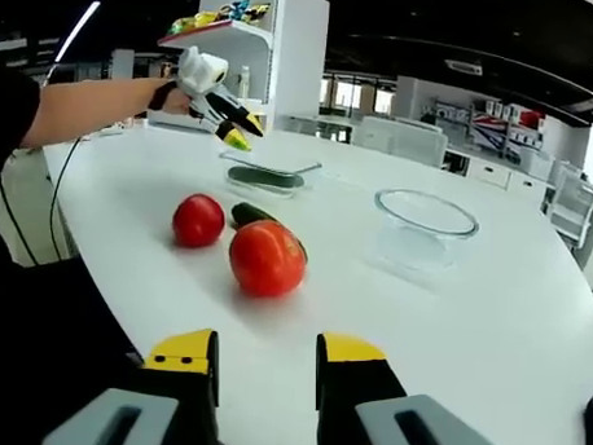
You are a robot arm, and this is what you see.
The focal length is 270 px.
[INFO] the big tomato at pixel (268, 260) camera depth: 24.2 centimetres
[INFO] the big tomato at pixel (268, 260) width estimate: 6.9 centimetres
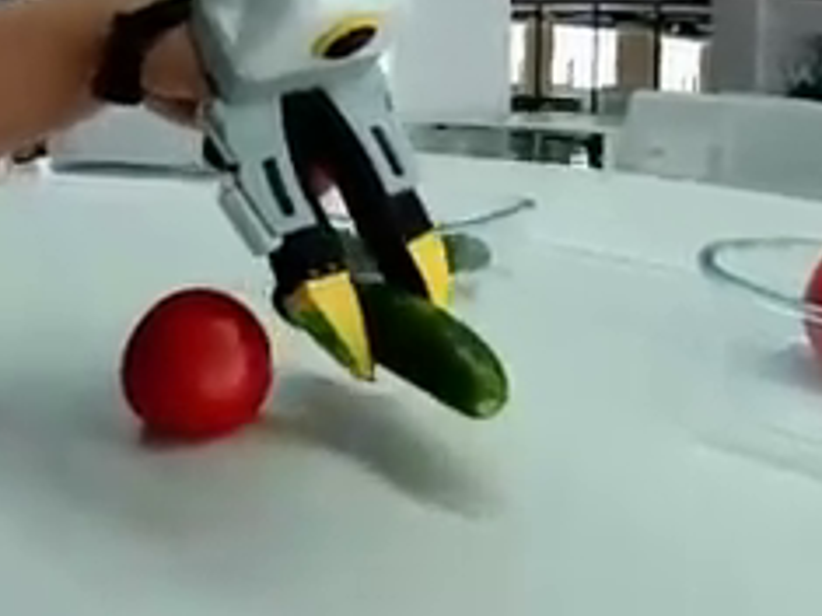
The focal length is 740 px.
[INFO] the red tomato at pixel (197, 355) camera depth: 30.7 centimetres
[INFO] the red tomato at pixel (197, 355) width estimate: 6.6 centimetres
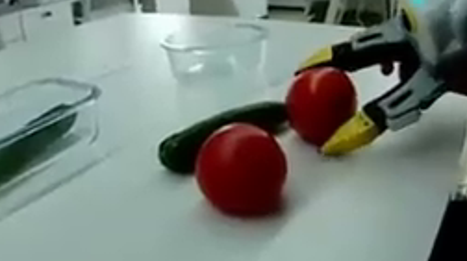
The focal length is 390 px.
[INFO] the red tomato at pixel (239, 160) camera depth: 28.3 centimetres
